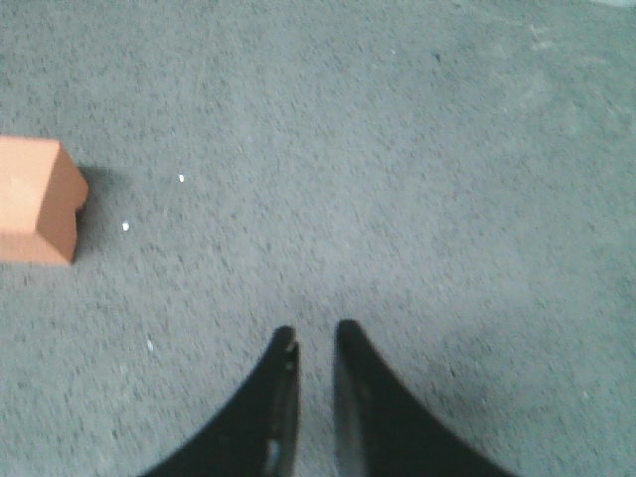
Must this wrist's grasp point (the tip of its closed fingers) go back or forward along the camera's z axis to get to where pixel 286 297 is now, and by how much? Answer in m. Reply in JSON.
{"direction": "forward", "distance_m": 0.226}

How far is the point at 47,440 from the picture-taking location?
288 mm

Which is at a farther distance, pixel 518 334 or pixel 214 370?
pixel 518 334

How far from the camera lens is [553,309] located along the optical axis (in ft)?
1.198

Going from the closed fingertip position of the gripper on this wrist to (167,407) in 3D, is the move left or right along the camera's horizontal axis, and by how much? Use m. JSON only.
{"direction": "left", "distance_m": 0.093}

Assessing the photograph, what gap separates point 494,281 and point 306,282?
14.2 centimetres

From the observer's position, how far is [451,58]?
461 millimetres

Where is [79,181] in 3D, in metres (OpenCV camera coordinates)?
(-0.161, -0.031, 0.338)

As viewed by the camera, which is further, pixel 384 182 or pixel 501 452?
pixel 384 182

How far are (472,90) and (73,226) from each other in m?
0.350

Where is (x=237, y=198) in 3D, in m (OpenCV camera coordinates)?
(-0.059, -0.022, 0.370)

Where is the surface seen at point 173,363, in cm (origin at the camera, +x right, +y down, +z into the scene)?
(-9.0, 8.7, 31.4)

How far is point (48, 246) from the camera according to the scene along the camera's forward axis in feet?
0.984

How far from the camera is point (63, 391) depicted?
11.80 inches

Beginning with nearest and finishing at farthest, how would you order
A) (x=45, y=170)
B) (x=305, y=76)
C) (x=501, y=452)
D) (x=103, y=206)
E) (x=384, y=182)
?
1. (x=45, y=170)
2. (x=501, y=452)
3. (x=103, y=206)
4. (x=384, y=182)
5. (x=305, y=76)

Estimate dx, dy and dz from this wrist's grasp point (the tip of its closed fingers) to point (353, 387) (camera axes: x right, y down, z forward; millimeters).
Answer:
(4, -4, -30)

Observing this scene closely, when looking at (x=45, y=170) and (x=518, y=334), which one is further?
(x=518, y=334)

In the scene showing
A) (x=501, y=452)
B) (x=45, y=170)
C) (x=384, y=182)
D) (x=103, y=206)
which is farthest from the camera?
(x=384, y=182)

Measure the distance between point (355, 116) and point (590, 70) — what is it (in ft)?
0.810

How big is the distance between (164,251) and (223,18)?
22.9cm

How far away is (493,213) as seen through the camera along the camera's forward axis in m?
0.395

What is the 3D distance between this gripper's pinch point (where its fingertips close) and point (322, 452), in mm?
216

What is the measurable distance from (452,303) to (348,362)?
28.1 centimetres

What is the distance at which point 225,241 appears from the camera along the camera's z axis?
0.354 metres

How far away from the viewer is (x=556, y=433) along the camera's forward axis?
327mm

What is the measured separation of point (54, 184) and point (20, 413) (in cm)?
13.7

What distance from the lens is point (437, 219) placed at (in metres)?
0.385
